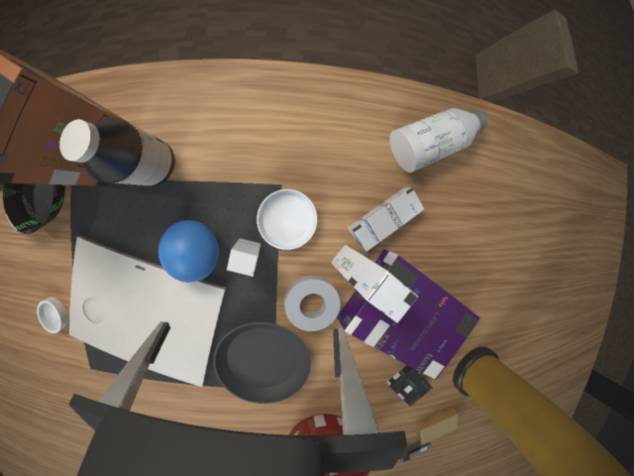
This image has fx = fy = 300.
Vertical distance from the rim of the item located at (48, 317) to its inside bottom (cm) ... 1.4
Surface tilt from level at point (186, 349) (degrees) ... 0
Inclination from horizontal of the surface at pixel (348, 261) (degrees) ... 90
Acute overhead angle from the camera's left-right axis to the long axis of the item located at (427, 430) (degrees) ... 13
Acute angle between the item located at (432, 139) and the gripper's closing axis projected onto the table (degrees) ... 25
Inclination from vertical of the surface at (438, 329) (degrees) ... 90
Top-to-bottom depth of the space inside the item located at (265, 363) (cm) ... 1.7
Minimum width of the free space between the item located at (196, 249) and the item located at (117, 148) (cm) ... 5.4
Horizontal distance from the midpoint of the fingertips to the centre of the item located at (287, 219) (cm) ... 4.7
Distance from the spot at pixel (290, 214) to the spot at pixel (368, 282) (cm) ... 14.0
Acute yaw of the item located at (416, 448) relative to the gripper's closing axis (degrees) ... 18
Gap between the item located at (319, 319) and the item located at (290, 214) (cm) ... 4.0
